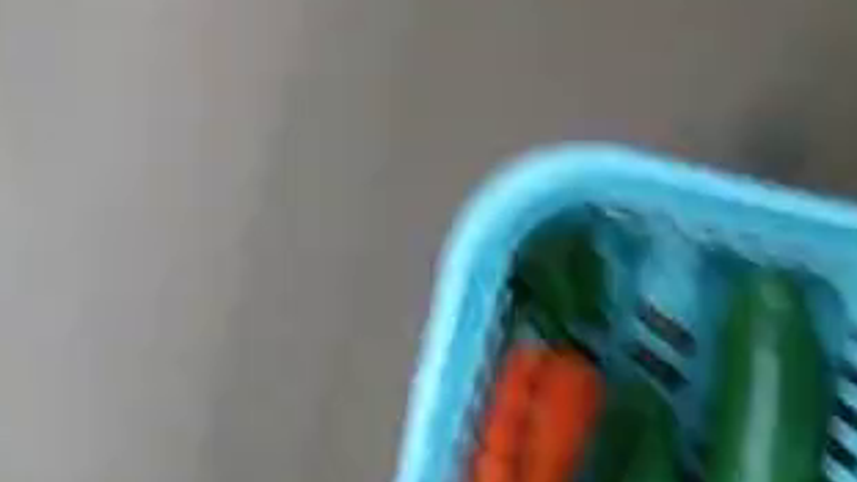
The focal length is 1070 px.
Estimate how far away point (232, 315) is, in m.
0.496
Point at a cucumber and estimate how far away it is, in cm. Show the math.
Position in the image: (772, 397)
Opposite edges: (713, 457), (820, 465)
Size in pixels = √((820 − 713)² + (465 − 457)²) = 107 px
Physical size ≈ 4.5 cm
Depth = focal length × physical size / size in pixels = 1070 × 4.5 / 107 = 45.0 cm
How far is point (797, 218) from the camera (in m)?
0.335
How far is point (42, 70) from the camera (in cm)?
48.5
